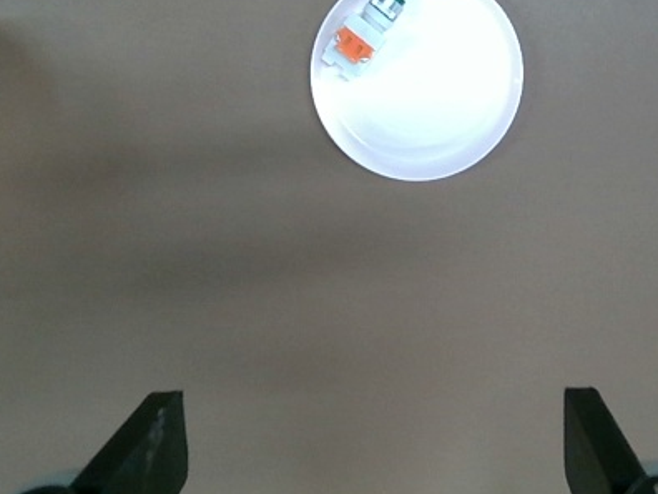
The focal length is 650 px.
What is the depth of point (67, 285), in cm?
60.9
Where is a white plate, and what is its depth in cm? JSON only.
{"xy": [434, 102], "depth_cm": 57.7}
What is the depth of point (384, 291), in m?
0.610
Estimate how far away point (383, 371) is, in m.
0.623
